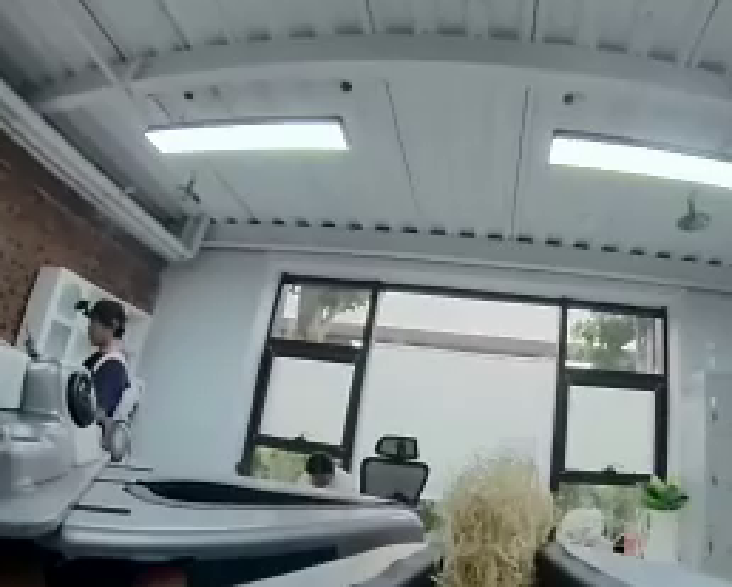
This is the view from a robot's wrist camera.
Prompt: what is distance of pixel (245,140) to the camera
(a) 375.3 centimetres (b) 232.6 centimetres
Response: b

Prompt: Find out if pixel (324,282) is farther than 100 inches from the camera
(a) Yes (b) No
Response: a

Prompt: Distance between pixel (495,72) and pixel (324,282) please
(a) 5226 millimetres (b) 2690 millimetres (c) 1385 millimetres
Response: b

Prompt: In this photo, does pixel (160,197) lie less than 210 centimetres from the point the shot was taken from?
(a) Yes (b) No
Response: b

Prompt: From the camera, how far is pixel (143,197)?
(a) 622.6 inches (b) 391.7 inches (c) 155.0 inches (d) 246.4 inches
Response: c

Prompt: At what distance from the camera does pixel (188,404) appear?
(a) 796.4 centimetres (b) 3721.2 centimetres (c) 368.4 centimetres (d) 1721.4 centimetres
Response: c

